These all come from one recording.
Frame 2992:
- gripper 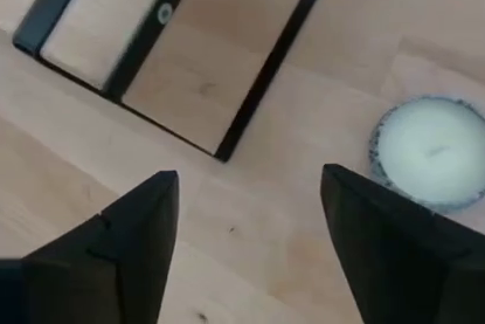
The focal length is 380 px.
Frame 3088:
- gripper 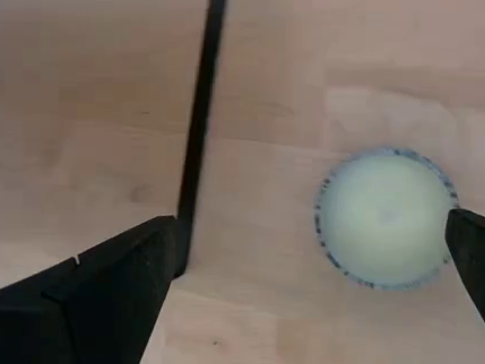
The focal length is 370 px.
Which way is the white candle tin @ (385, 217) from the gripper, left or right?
Pretty sure it's right.
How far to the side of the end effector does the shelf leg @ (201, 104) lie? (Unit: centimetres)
Should be 5.7 centimetres left.
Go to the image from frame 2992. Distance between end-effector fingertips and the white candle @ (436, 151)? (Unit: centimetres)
13.6 centimetres.
